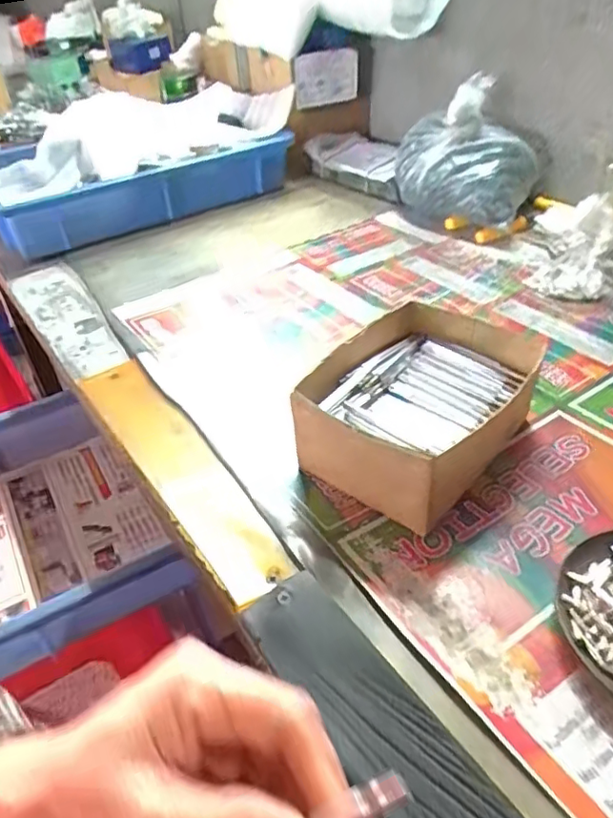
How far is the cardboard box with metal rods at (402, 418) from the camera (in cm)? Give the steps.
Opposite edges: (476, 318), (370, 508)
Real size ~ 15.5 cm
Apparent size = sqrt((476 - 370)**2 + (508 - 318)**2) = 218 px
Focal length ~ 580 px
Distance from the camera = focal length * real size / apparent size = 580 * 15.5 / 218 = 41.2 cm
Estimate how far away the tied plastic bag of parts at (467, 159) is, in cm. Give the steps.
Opposite edges: (481, 71), (481, 228)
Real size ~ 18.7 cm
Apparent size = 228 - 71 = 157 px
Distance from the camera = focal length * real size / apparent size = 580 * 18.7 / 157 = 69.1 cm
